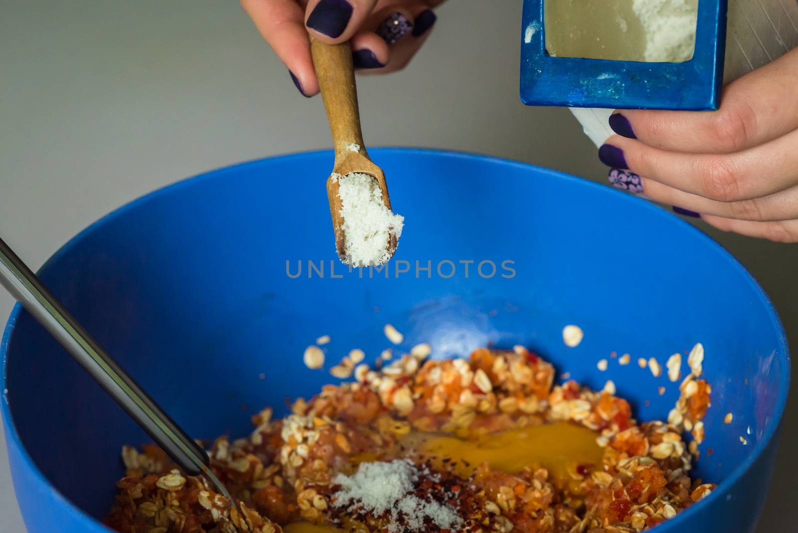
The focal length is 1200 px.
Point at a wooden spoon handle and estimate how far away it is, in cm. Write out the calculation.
Position in the image: (338, 93)
Opposite edges: (329, 45), (345, 153)
Size in pixels = sqrt((345 - 329)^2 + (153 - 45)^2) = 109 px
Physical size ≈ 3.8 cm
Depth = focal length * physical size / size in pixels = 1200 * 3.8 / 109 = 41.8 cm
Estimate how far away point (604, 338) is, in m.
0.487
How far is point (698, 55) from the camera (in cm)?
35.5
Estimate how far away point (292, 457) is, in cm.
45.4
